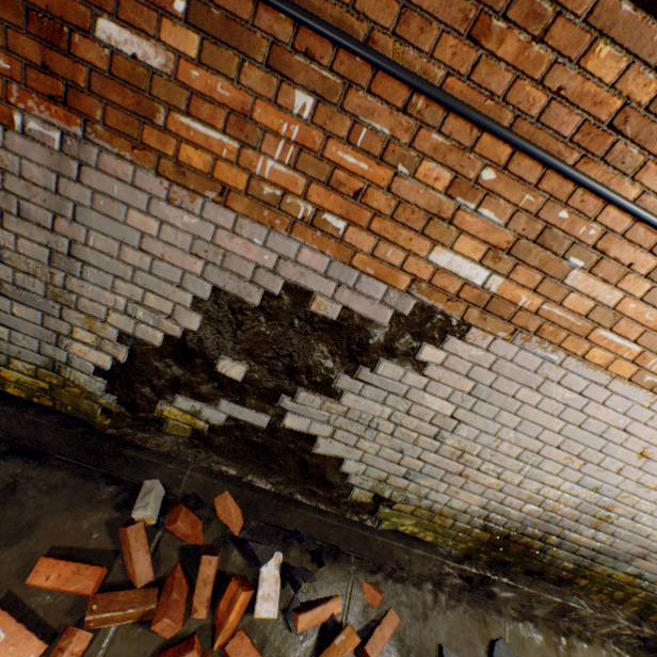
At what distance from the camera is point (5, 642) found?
1.57 metres

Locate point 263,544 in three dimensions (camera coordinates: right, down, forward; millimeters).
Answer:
(-414, 1387, 2201)

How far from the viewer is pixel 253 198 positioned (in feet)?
5.00

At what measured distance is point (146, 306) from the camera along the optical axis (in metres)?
1.79

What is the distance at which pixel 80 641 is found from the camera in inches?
65.1

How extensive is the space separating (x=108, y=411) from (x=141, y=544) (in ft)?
2.56

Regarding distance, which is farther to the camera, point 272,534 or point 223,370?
point 272,534

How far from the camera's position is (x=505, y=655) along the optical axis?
233 cm

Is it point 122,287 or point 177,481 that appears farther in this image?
point 177,481

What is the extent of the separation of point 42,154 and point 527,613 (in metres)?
4.18

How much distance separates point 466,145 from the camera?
1.36 m

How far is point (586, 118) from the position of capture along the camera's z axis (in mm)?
1270

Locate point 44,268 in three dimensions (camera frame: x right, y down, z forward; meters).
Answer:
(-1.42, -0.30, 1.72)

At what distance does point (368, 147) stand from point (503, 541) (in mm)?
2737

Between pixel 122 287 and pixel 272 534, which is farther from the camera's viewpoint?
pixel 272 534

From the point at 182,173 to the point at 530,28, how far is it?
1.41 m

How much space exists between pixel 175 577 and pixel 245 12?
268cm

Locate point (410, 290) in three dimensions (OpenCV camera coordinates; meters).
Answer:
(0.40, -0.19, 1.67)

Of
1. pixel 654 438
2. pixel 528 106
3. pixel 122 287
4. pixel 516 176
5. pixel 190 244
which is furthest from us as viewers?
pixel 654 438

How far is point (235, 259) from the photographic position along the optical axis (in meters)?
1.65

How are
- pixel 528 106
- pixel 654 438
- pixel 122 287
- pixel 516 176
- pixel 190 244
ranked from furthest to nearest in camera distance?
pixel 654 438, pixel 122 287, pixel 190 244, pixel 516 176, pixel 528 106

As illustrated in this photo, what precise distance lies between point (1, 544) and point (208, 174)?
217 cm

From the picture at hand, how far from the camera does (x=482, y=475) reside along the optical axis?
219cm
